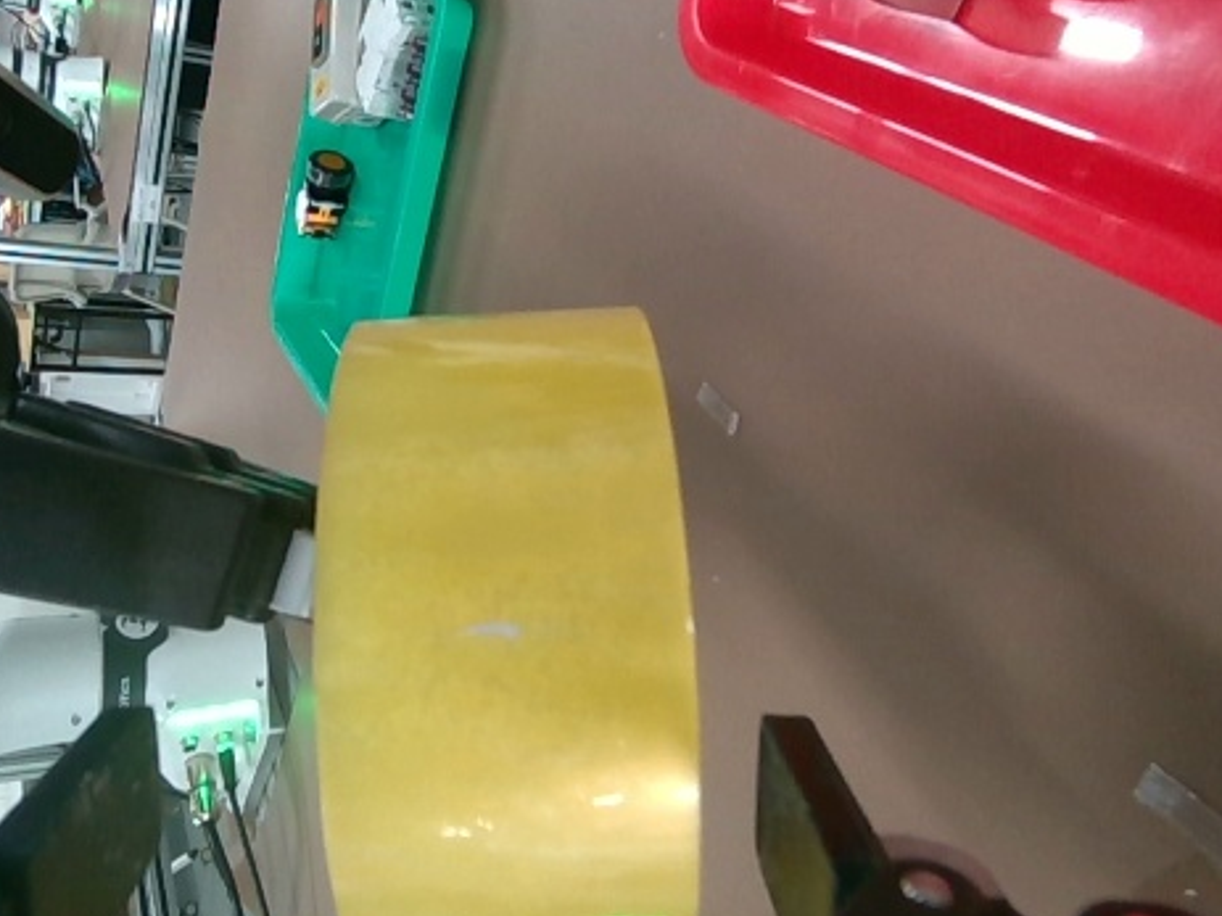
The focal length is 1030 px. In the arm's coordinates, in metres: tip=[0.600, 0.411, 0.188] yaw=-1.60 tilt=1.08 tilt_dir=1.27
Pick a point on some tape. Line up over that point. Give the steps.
Tape: pixel (502, 624)
Spot straight below the gripper: (1149, 635)
Error right in the picture ≈ 0.017 m (measured in the arm's xy plane; from this camera angle, the point appears left of the landing spot)
Error up in the picture ≈ 0.020 m
Picture right, in the arm's axes = (cos(yaw), sin(yaw)) = (cos(-1.60), sin(-1.60)) = (-0.029, -1.000)
Picture up, in the arm's axes = (-sin(yaw), cos(yaw)) = (1.000, -0.029)
Move = error right · picture right + error up · picture up = 0.017 · (-0.029, -1.000) + 0.020 · (1.000, -0.029) = (0.020, -0.018) m
New position = tip + move = (0.600, 0.411) + (0.020, -0.018) = (0.620, 0.393) m
Length of the move = √(0.020² + (-0.018)²) = 0.027 m
Lined up already (within 0.02 m)? 0.027 ≥ 0.02, so no
